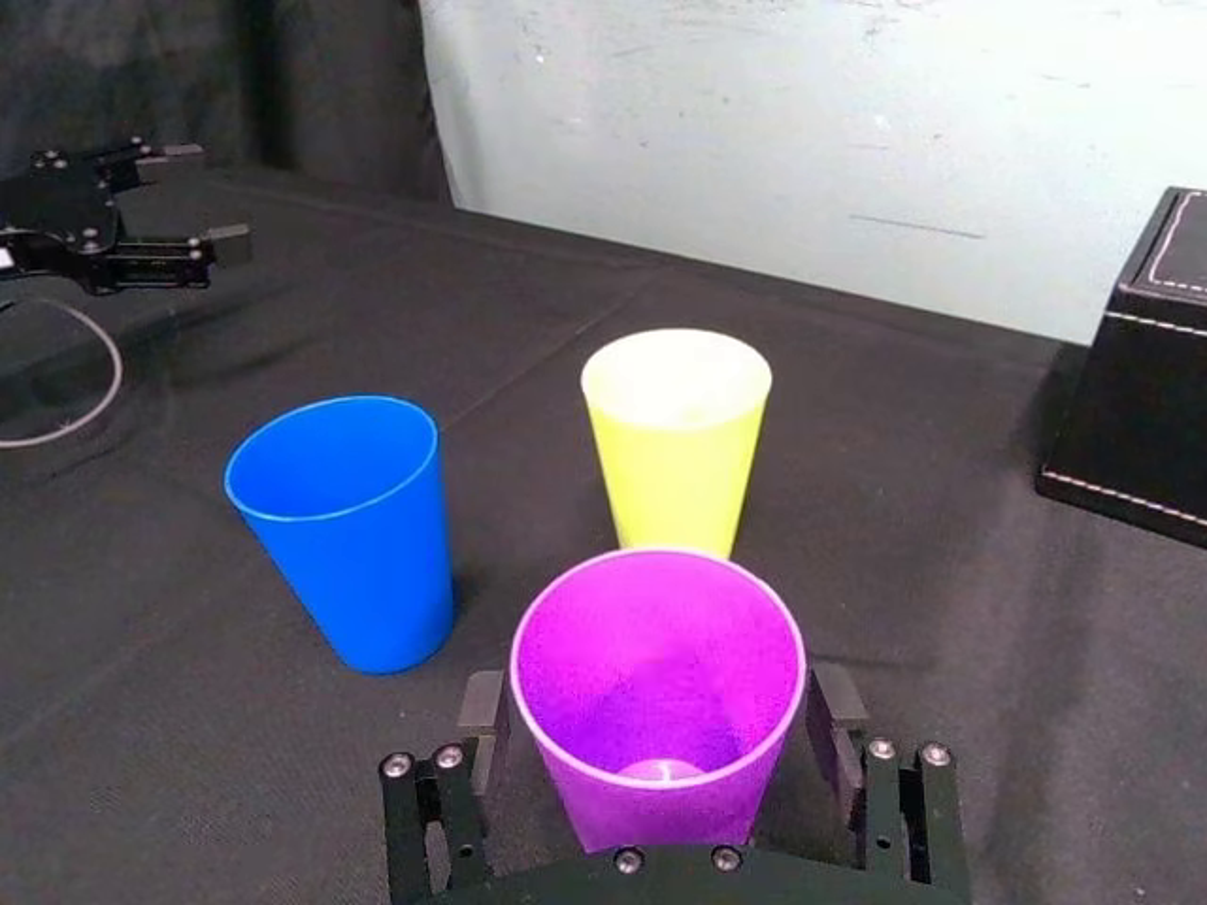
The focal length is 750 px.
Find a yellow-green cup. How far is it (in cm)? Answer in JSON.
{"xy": [676, 396], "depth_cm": 28.7}
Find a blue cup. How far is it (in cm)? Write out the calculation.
Pixel: (336, 489)
Edges: (297, 409), (449, 630)
Apparent size = sqrt((449 - 297)^2 + (630 - 409)^2) = 268 px
Real size ≈ 9.2 cm
Depth = focal length * real size / apparent size = 750 * 9.2 / 268 = 25.7 cm
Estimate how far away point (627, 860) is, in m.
0.117
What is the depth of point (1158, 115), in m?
0.534
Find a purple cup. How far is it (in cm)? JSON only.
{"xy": [661, 670], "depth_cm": 20.7}
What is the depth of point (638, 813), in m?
0.142
